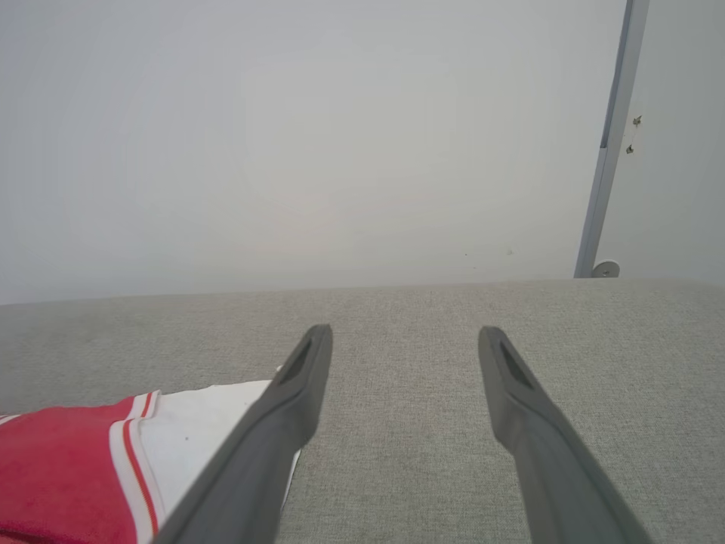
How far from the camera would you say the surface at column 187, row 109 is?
478 mm.

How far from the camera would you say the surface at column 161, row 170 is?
524 mm.

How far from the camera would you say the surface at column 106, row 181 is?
542 mm.

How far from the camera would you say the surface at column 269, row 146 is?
491 mm.

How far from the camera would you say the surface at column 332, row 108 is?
459 mm.

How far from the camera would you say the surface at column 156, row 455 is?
230 mm.

